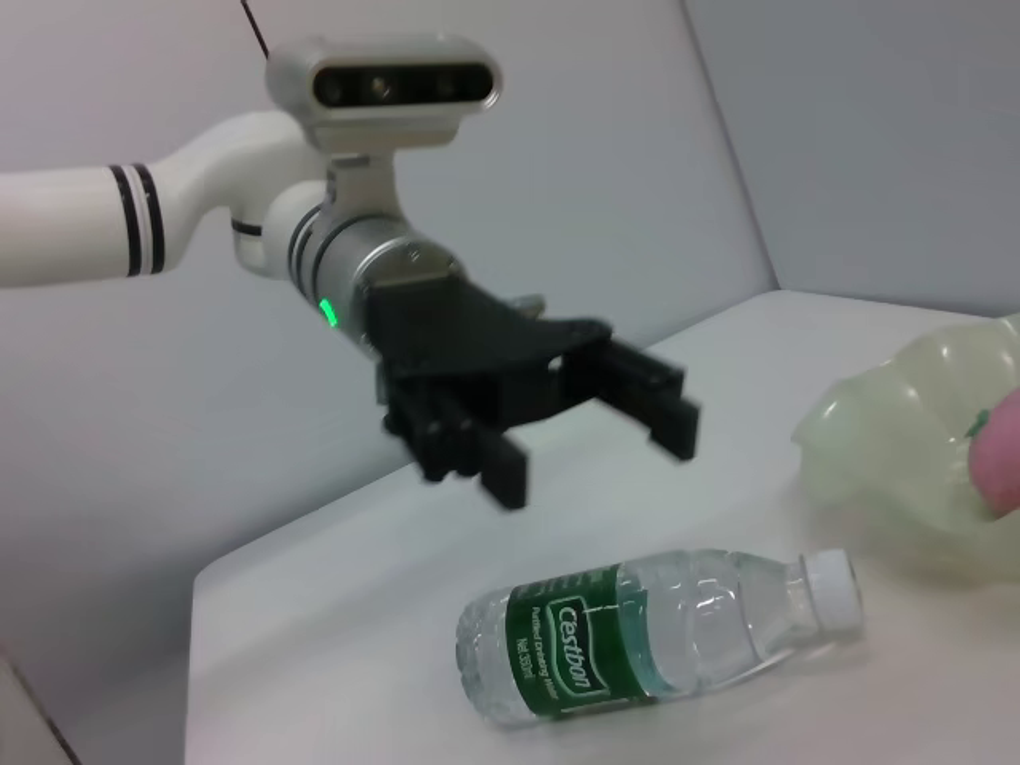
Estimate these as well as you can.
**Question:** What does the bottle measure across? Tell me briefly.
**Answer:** My estimate is 0.062 m.

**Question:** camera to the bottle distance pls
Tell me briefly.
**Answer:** That's 0.414 m.

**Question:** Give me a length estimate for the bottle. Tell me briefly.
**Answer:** I'd say 0.179 m.

